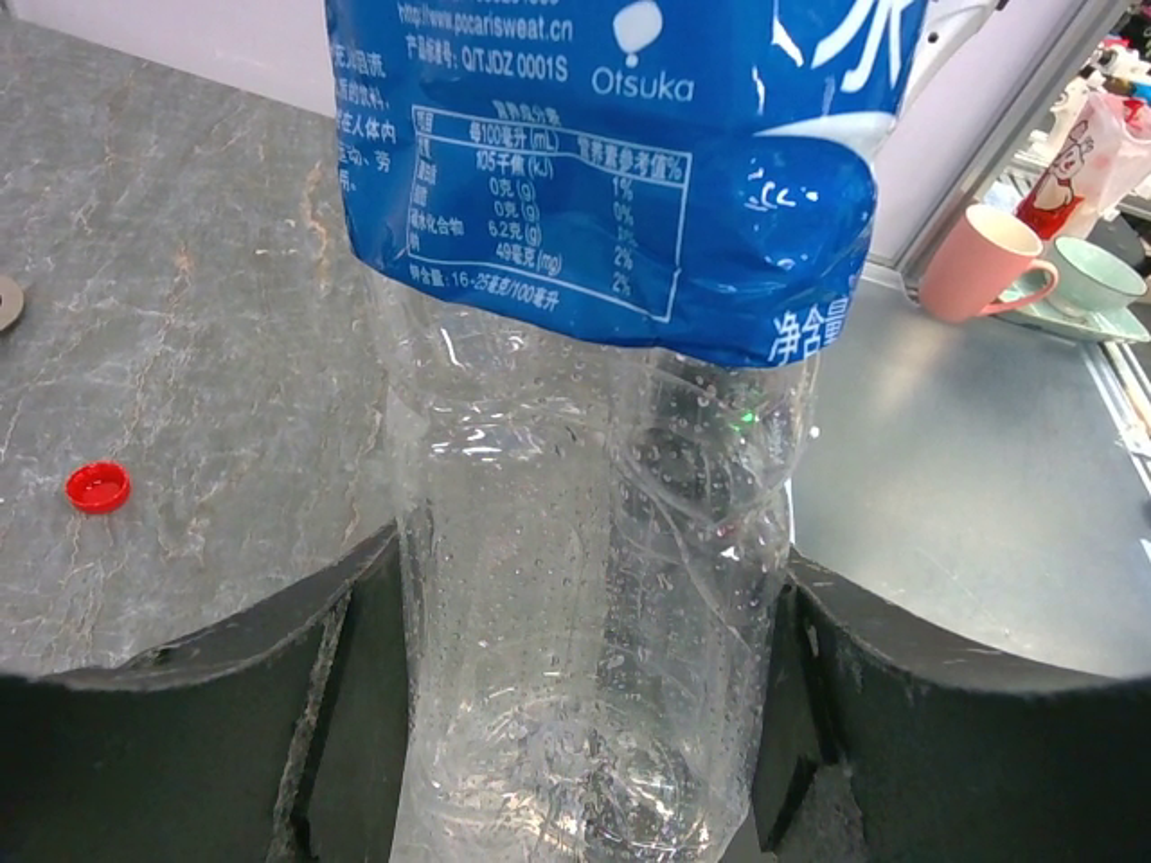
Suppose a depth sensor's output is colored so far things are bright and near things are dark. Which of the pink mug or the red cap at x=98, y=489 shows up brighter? the pink mug
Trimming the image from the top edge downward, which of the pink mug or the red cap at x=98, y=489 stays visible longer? the red cap
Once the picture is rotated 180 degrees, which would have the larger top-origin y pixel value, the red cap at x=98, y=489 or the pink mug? the pink mug
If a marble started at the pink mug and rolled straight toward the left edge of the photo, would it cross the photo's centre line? yes
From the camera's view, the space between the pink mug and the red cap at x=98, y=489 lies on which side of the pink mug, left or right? left
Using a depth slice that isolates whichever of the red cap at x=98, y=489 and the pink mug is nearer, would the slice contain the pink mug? no
